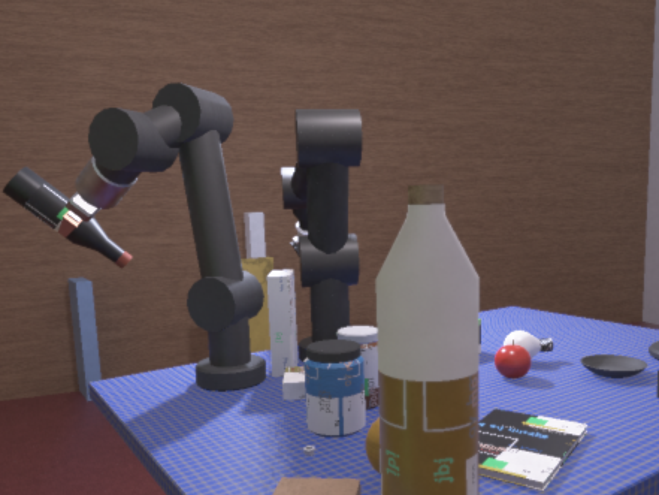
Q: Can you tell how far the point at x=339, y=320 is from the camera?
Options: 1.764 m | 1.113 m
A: 1.113 m
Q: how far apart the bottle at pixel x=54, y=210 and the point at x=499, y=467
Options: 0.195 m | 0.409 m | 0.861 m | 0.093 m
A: 0.861 m
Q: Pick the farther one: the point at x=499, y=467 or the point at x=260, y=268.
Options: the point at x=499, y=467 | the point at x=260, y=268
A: the point at x=260, y=268
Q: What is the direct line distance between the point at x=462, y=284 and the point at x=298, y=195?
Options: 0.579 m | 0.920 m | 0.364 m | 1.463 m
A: 0.920 m
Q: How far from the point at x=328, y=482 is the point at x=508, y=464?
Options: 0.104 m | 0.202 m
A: 0.202 m
